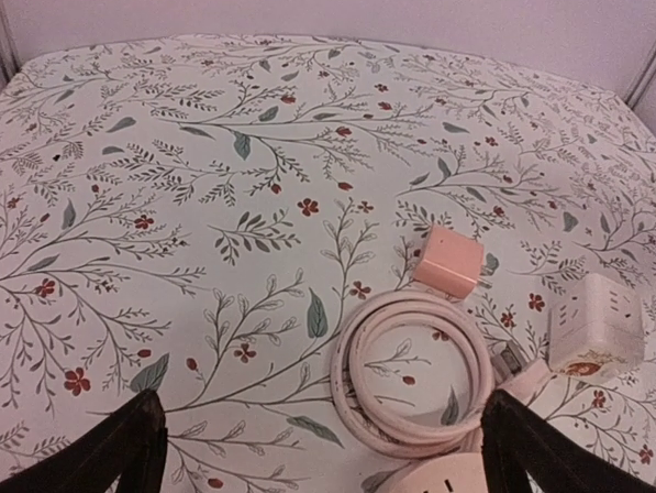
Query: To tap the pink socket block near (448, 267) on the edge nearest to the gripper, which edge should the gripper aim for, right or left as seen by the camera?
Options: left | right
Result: left
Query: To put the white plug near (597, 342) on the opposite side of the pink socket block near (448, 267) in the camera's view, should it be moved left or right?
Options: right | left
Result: left
